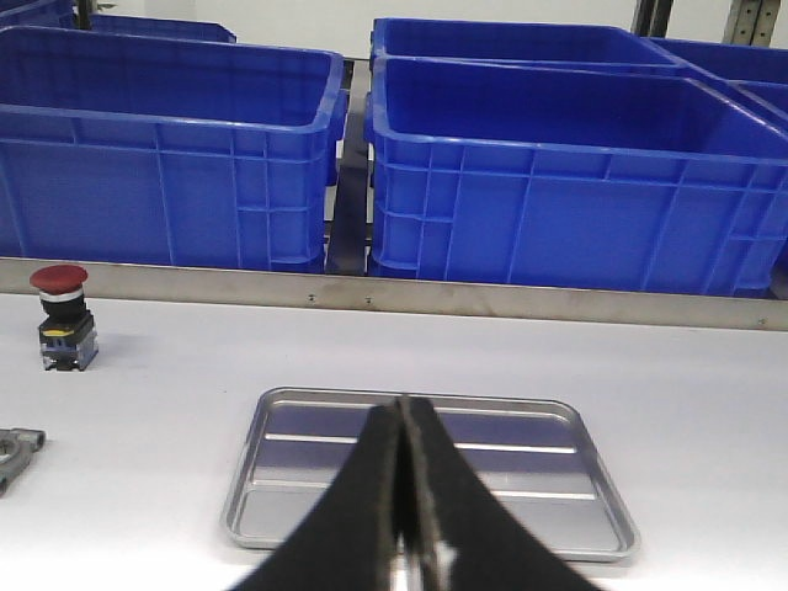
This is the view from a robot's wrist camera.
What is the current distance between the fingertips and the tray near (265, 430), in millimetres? 325 millimetres
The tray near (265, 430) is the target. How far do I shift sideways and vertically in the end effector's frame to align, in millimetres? left 92 millimetres, then down 173 millimetres
